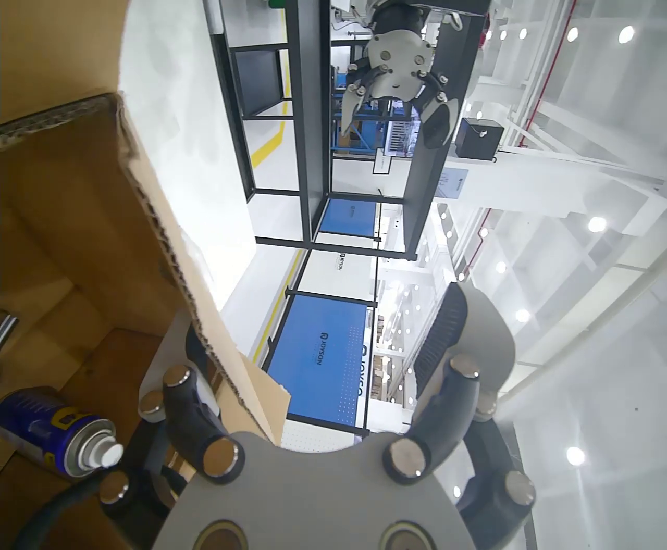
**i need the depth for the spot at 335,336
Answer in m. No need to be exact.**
2.77 m from the camera.

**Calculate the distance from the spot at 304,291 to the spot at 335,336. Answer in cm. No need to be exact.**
Best guess: 69 cm.

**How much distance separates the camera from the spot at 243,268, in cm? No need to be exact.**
I'd estimate 62 cm.

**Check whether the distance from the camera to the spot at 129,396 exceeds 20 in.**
No.

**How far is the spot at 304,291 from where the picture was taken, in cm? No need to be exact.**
Estimated at 311 cm.

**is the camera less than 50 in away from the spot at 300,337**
No.

